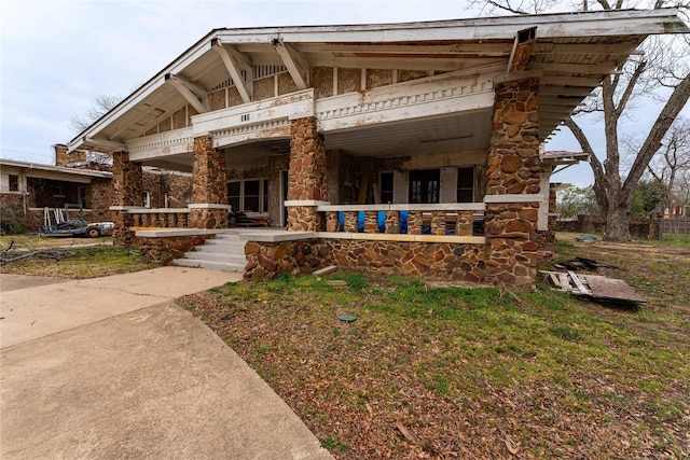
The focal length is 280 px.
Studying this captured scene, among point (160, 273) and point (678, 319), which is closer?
point (678, 319)

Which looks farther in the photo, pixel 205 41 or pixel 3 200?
pixel 3 200

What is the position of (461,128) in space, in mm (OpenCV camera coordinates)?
(3028, -2623, 7223)

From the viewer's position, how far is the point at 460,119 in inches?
255

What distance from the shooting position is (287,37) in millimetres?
5816

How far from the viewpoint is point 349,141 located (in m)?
8.32

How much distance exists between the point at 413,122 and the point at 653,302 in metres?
5.17

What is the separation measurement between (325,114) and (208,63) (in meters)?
3.75

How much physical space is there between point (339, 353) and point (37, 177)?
2185 cm

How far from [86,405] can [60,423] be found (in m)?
0.18

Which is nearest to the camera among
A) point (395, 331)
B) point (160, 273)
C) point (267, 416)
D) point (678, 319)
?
point (267, 416)

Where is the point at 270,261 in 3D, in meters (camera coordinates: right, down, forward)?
(-1.47, 0.61, 5.49)

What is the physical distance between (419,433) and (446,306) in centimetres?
235

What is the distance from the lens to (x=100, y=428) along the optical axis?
1.77 metres

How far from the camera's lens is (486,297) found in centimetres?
421

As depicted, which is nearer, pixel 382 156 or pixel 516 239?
pixel 516 239

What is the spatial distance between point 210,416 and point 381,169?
956 centimetres

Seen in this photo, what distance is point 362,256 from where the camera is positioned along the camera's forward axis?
6.22 meters

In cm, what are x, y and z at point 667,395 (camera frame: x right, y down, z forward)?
(247, 127, 213)

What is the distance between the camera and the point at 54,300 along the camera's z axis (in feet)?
14.1

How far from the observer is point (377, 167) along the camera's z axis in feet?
34.6

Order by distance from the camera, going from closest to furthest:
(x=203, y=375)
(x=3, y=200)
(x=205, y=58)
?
(x=203, y=375) < (x=205, y=58) < (x=3, y=200)

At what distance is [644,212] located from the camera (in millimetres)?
18453
